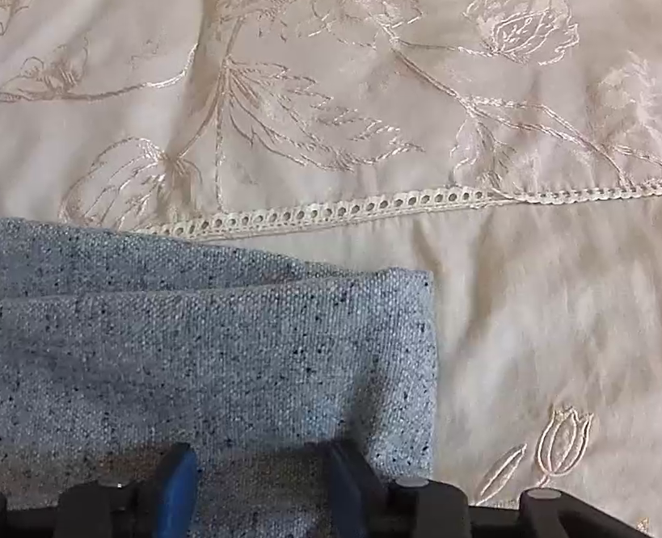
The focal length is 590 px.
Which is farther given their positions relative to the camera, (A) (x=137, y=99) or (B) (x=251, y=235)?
(A) (x=137, y=99)

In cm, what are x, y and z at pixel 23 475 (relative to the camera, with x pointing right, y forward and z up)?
(-7.7, 13.1, -5.2)

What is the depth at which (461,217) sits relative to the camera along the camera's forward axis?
18.6 centimetres

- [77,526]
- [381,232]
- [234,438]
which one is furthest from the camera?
[381,232]

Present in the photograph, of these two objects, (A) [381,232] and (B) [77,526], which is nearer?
(B) [77,526]

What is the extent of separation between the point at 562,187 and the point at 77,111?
0.180 m

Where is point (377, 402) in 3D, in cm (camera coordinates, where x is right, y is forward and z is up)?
(1.1, 13.7, -3.1)

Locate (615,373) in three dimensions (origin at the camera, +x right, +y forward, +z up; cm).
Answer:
(8.4, 16.1, -2.9)

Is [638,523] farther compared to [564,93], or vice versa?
[564,93]

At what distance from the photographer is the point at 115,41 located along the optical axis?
0.231 m

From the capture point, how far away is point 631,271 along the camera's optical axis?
175 mm

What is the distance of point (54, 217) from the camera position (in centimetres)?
19.1

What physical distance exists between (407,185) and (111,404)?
0.368ft

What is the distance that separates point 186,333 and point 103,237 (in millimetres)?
36

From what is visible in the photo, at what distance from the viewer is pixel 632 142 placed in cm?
20.1

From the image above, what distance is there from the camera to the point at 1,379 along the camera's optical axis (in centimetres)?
14.2

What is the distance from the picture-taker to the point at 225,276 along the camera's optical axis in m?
0.160

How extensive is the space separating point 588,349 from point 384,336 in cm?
6.7

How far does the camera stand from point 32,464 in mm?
133

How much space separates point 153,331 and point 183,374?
0.56 inches

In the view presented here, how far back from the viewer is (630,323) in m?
0.167

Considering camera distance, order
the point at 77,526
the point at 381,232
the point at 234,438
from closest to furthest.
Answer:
the point at 77,526
the point at 234,438
the point at 381,232
